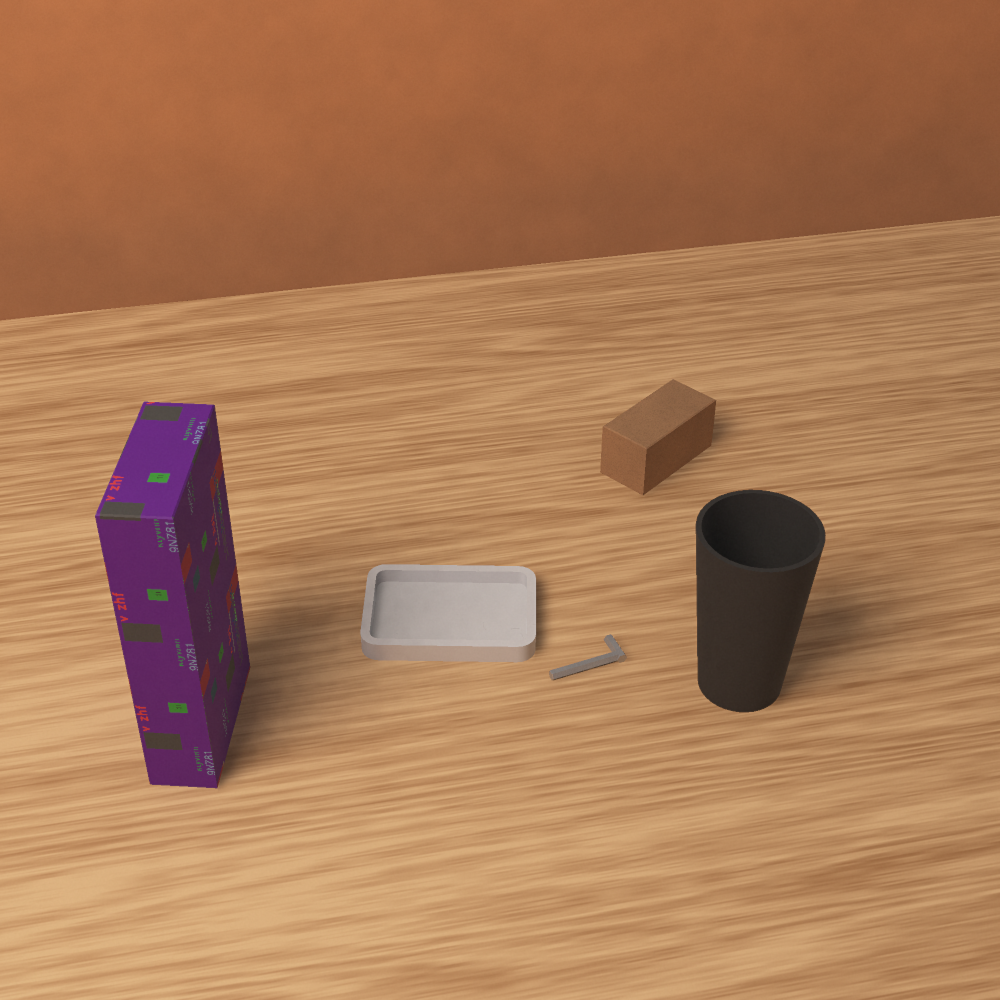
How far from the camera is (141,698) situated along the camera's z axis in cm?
79.5

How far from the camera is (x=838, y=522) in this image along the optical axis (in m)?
1.011

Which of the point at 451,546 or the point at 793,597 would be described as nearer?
the point at 793,597

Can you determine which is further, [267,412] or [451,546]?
[267,412]

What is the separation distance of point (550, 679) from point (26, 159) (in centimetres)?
64.3

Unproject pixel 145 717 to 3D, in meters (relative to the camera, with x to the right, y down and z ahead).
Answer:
(-0.182, 0.111, 0.804)

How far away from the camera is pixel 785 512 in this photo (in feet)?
2.795

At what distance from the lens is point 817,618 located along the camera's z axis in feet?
3.086

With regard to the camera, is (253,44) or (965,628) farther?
(253,44)

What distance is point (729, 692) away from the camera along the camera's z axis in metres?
0.871

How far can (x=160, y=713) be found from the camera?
2.629 ft

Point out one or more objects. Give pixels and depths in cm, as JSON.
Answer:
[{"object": "tray", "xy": [449, 613], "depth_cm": 93.9}, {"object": "box", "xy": [176, 591], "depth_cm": 74.7}]

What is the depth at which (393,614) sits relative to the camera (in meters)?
0.938

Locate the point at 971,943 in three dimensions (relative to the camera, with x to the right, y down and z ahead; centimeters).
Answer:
(22.9, 21.5, 76.1)

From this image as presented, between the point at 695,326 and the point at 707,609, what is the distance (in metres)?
0.401

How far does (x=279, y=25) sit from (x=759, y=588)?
652 mm

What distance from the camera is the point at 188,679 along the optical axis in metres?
0.784

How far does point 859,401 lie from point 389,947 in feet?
1.815
